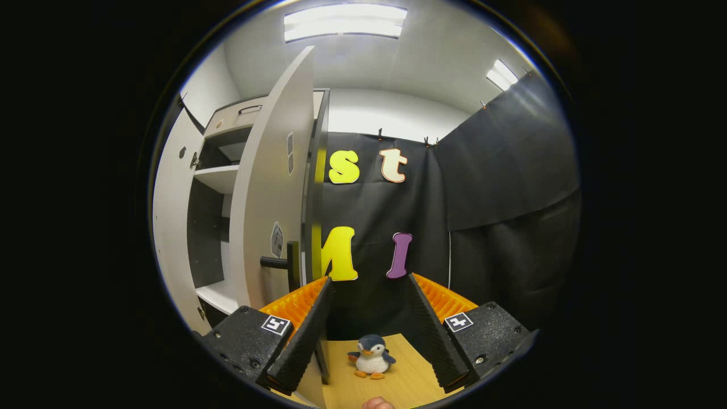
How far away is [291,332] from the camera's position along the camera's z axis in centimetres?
6.3

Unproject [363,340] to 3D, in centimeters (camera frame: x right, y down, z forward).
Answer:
(-0.2, 44.0, 40.2)

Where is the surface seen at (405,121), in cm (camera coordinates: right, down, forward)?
(30.5, -80.7, 104.5)

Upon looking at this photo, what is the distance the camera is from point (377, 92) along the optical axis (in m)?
1.083

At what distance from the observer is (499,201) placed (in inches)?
23.67

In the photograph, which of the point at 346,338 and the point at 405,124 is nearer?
the point at 346,338

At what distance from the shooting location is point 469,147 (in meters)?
0.737

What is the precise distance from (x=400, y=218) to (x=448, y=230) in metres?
0.319

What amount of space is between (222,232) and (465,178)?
1269 mm

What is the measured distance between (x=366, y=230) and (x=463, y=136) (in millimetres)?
861

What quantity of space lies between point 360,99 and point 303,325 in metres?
1.476

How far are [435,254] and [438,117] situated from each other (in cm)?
126.0

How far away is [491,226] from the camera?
654 millimetres

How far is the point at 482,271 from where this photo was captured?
67.7 centimetres

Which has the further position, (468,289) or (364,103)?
(364,103)

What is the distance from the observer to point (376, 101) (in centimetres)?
105.3

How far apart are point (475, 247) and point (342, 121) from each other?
1171 millimetres

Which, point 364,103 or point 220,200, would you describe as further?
point 364,103

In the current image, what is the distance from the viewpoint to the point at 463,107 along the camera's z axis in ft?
3.795

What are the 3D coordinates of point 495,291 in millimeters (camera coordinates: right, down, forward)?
(653, 413, 557)

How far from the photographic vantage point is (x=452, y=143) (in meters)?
0.865
